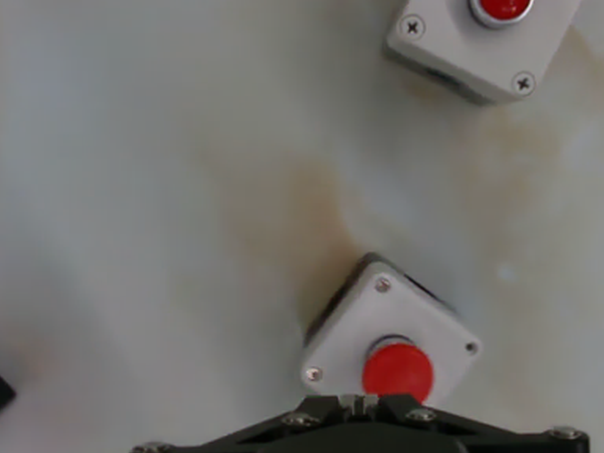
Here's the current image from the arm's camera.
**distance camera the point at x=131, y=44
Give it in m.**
The camera is 0.42 metres from the point at x=131, y=44.

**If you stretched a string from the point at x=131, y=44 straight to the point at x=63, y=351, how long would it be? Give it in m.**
Best guess: 0.19 metres.

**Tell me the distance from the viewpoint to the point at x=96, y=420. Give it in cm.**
The point at x=96, y=420 sits about 45 centimetres away.

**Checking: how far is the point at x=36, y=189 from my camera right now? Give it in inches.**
Depth: 17 inches.

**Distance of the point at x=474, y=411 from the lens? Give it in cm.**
44 centimetres or so.

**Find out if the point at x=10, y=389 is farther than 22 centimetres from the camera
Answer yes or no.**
Yes

